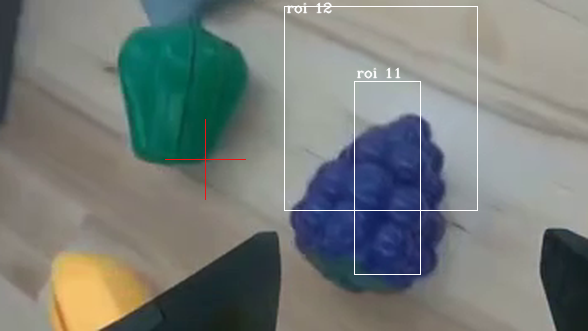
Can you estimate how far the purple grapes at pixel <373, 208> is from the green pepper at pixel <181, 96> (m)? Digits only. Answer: 0.083
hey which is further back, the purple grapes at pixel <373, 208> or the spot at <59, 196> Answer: spot at <59, 196>
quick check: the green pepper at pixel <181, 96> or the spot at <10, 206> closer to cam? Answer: green pepper at pixel <181, 96>
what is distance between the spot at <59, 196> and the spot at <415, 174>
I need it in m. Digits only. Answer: 0.166
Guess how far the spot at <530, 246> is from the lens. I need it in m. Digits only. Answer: 0.186
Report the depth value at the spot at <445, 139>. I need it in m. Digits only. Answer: 0.205
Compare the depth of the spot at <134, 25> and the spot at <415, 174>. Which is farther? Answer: spot at <134, 25>
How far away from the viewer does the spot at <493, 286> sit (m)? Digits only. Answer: 0.187
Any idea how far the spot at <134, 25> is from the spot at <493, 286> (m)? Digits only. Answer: 0.197
